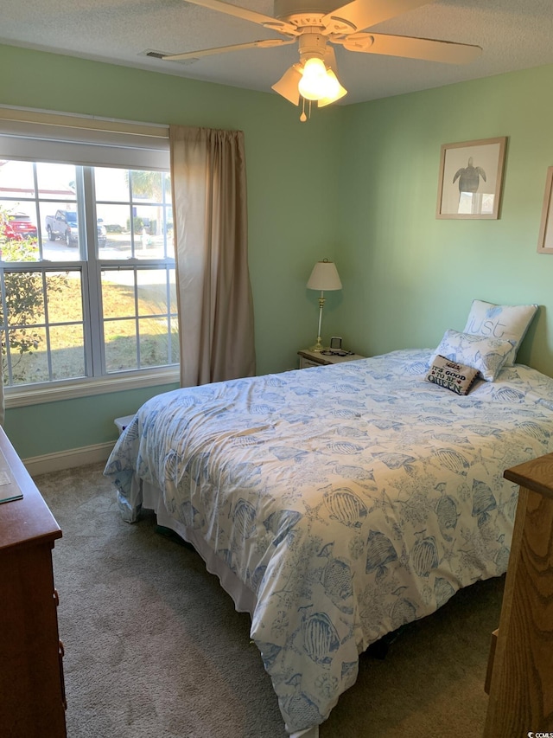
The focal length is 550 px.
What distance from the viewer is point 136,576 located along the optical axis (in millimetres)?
2496

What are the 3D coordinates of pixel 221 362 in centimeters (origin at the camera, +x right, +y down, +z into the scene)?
(-40, -4, 394)

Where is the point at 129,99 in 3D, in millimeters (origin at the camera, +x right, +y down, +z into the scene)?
(-901, -1644, 3346)

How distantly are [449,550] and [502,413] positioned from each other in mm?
883

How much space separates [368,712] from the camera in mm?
1817

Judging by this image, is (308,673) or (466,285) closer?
(308,673)

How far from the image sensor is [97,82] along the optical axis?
3223 mm

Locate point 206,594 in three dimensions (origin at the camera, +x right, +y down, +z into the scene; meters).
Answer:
(-0.31, 0.98, 2.38)

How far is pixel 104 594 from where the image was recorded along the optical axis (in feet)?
7.77

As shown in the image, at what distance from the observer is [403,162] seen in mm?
3867

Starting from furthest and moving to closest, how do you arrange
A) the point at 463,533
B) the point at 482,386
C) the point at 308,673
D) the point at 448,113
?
the point at 448,113, the point at 482,386, the point at 463,533, the point at 308,673

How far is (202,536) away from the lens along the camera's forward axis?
2264mm

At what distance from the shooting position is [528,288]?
324 centimetres

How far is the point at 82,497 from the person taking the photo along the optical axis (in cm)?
319

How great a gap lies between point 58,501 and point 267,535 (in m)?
1.79

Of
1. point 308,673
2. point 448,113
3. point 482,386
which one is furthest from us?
point 448,113

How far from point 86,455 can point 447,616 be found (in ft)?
8.00

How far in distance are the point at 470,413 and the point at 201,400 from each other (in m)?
1.31

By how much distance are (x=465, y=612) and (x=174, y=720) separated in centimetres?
124

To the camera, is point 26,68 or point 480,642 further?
point 26,68

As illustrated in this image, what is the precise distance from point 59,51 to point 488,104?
8.23ft

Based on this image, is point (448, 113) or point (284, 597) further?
point (448, 113)

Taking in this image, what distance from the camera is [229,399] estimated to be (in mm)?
2764
